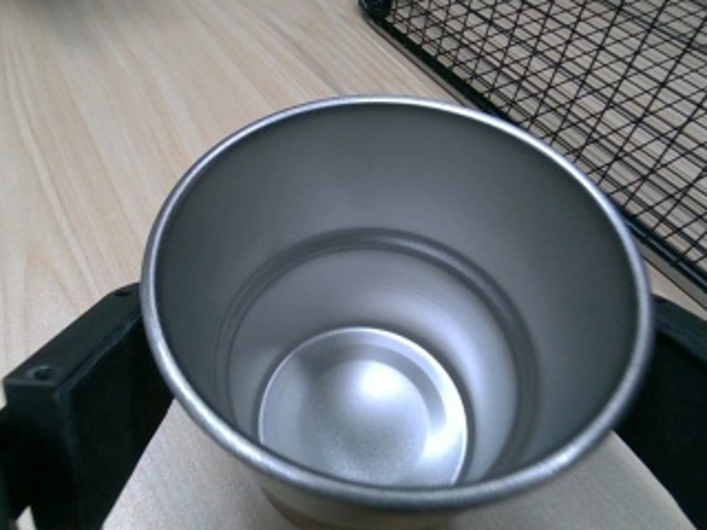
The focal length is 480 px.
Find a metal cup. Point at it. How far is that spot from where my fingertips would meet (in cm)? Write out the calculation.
Where the fingertips would meet: pixel (368, 292), depth ≈ 11.2 cm
Metal cup: pixel (398, 294), depth ≈ 11.9 cm
Forward = object depth − fingertip depth = 11.9 − 11.2 = 0.7 cm
Right of the fingertips ≈ 0.8 cm
Down from the fingertips ≈ 0.1 cm
Total distance = √(forward² + right² + down²) = √(0.7² + 0.8² + 0.1²) = 1.1 cm
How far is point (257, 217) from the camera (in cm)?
9.3
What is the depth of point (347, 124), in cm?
9.2
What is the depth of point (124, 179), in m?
0.205
